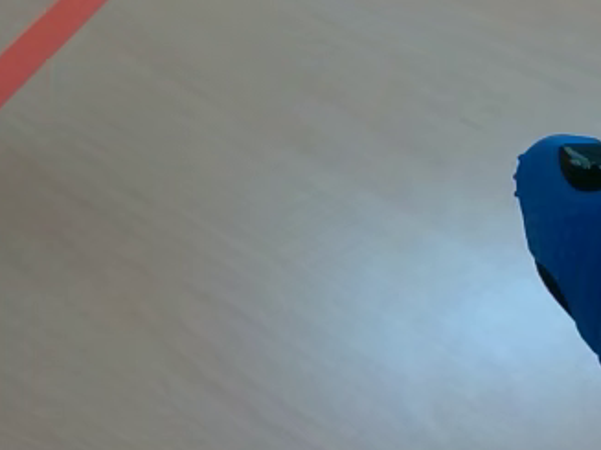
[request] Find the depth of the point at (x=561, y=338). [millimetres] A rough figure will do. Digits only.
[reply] 315
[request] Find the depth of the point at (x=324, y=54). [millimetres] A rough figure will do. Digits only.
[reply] 364
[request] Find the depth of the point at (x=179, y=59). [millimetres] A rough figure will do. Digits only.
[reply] 350
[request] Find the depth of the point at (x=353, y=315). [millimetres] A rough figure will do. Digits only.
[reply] 310
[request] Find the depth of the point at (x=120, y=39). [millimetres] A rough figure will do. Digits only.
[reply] 351
